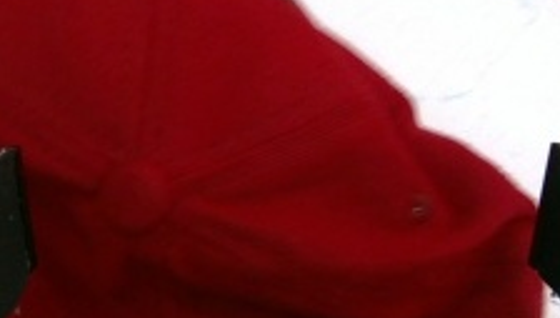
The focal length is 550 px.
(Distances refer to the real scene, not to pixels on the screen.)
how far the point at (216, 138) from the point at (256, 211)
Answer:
2.0 centimeters.
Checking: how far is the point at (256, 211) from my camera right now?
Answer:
12.9 centimeters.
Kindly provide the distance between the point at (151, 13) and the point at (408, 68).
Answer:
18.3 centimeters.
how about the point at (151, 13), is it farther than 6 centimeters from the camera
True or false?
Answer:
True.
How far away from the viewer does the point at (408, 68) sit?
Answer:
28.4 centimeters.
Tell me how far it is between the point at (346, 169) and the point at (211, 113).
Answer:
3.5 centimeters.
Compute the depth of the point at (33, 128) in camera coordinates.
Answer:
12.2 centimeters.
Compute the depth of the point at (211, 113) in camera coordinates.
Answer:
12.8 centimeters.
